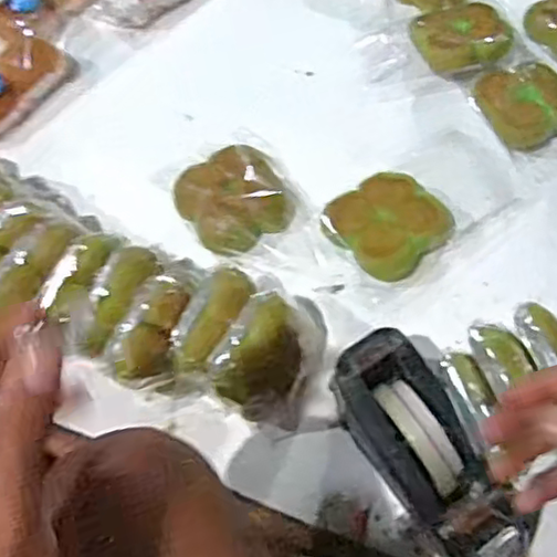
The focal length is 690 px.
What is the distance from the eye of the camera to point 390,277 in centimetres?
67.8

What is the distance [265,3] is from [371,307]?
0.424 metres

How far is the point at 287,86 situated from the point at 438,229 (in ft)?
0.850

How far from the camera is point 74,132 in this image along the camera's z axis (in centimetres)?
82.0

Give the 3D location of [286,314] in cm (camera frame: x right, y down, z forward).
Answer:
(1.0, 2.9, 61.1)

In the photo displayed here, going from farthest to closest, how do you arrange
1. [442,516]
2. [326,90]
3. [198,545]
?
[326,90] → [442,516] → [198,545]

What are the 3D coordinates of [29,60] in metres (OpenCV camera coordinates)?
(-0.277, -0.251, 0.823)

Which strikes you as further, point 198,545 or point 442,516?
point 442,516

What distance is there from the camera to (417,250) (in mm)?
673

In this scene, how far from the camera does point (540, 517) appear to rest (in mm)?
584

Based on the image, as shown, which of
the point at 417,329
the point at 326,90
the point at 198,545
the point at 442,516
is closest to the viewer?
the point at 198,545

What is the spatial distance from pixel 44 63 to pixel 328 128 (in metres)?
0.334

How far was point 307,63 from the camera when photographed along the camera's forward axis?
31.30 inches

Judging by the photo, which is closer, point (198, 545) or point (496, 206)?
point (198, 545)

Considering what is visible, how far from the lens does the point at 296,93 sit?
789 mm

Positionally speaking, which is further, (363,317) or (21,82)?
(21,82)

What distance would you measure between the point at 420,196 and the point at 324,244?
0.359 ft

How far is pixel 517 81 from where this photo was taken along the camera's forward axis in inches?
27.24

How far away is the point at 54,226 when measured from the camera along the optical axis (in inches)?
25.69

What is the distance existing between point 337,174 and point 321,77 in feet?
0.400

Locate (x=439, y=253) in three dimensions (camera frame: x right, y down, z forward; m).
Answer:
(0.161, -0.025, 0.676)

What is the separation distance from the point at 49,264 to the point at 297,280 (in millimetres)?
222

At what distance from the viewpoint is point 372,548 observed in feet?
1.979
